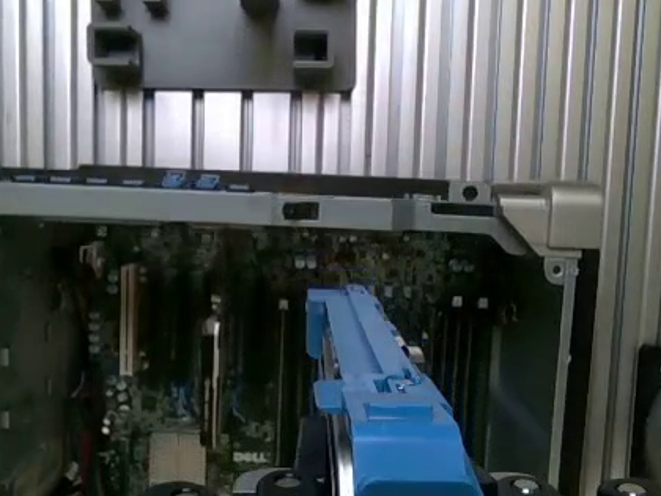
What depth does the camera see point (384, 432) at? 4.4in
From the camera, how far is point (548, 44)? 19.9in
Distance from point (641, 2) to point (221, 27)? 13.5in
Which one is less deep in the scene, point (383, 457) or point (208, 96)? point (383, 457)
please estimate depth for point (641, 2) 20.1in
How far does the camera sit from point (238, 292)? 19.2in
